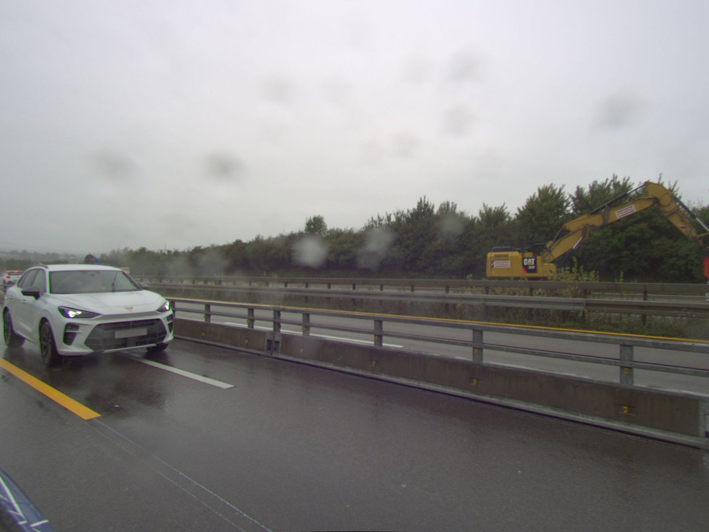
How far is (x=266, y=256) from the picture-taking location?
193ft

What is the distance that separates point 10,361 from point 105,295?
5.95ft

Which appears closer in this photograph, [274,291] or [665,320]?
[665,320]

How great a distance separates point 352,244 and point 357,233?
273cm

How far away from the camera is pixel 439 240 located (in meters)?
42.4

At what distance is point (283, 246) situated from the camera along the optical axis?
59750 millimetres

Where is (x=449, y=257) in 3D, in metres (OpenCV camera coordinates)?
(8.90, -0.77, 41.15)

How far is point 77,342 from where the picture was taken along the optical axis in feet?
23.3

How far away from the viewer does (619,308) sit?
10488mm

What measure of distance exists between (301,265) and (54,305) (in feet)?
161

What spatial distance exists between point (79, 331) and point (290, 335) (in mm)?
4339

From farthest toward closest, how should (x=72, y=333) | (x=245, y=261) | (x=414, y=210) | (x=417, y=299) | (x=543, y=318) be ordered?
(x=245, y=261) → (x=414, y=210) → (x=417, y=299) → (x=543, y=318) → (x=72, y=333)

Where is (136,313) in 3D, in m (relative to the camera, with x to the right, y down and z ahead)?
(-3.80, 0.80, 7.72)

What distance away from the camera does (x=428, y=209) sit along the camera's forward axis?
45059 mm

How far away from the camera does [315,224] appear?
5750 cm

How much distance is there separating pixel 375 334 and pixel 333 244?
140 ft

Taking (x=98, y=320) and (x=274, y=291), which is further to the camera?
(x=274, y=291)

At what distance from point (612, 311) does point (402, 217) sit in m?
37.0

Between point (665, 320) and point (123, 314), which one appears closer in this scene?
point (123, 314)

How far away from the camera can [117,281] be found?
744 cm

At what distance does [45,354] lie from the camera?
22.7 feet

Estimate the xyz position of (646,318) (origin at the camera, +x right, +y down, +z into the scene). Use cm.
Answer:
(712, 125, 1079)

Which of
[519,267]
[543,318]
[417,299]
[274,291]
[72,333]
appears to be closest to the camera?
[72,333]
